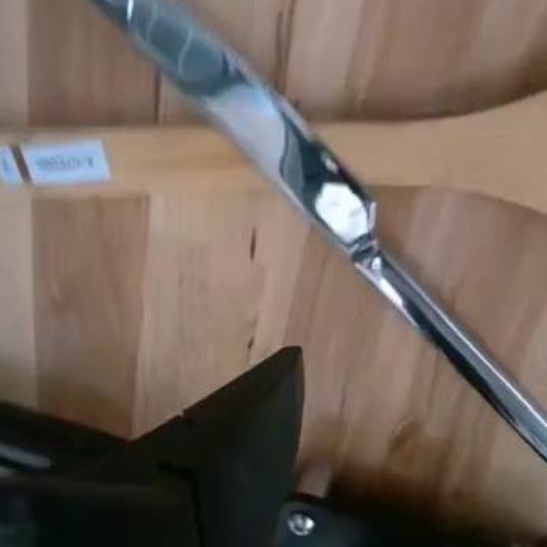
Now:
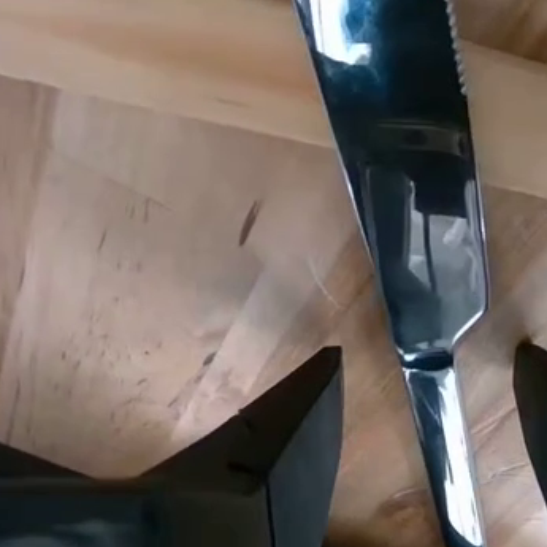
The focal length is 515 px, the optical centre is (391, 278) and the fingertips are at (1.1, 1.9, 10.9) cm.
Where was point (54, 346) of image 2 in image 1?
[164, 359]
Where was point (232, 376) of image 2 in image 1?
[267, 350]
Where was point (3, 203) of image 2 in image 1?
[130, 266]
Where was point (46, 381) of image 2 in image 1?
[162, 386]
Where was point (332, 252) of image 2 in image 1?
[301, 248]
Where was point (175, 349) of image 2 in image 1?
[230, 341]
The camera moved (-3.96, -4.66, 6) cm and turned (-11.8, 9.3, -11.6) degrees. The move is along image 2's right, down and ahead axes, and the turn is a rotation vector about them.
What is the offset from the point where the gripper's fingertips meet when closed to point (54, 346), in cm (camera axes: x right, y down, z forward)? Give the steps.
Same point in image 1: (164, 359)
Lens distortion: small
Without the rotation = (164, 359) rotated by (11.8, -9.3, 11.6) degrees = (54, 195)
Disparity in y = 195 − 346 = -151 px
Pixels from centre = 195 − 278 = -83 px
Depth = (focal length × move down − pixels from centre × move ahead) ÷ disparity = (515 × (-4.66) − (-83) × 6) ÷ (-151) = (-2399.9 − (-498)) ÷ (-151) = -1901.9 ÷ (-151) = 12.6 cm
Right of the camera ≈ -8.4 cm
Down from the camera ≈ 1.7 cm
Offset = (right, down, depth) − fingertips = (-8.4, 1.7, 12.6) − (1.1, 1.9, 10.9) = (-9.5, -0.2, 1.7) cm
Between the fingers? no
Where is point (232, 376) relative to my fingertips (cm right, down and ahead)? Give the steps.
Same point in image 1: (267, 350)
Lens distortion: small
Without the rotation = (267, 350) rotated by (11.8, -9.3, 11.6) degrees = (173, 208)
Disparity in y = 208 − 376 = -168 px
Pixels from centre = 208 − 278 = -70 px
Depth = (focal length × move down − pixels from centre × move ahead) ÷ disparity = (515 × (-4.66) − (-70) × 6) ÷ (-168) = (-2399.9 − (-420)) ÷ (-168) = -1979.9 ÷ (-168) = 11.8 cm
Right of the camera = (x − centre x) × depth ÷ focal length = (232 − 391) × 11.8 ÷ 515 = -3.6 cm
Down from the camera = (y − centre y) × depth ÷ focal length = (376 − 278) × 11.8 ÷ 515 = 2.2 cm
Offset = (right, down, depth) − fingertips = (-3.6, 2.2, 11.8) − (1.1, 1.9, 10.9) = (-4.7, 0.3, 0.9) cm
Between the fingers? maybe
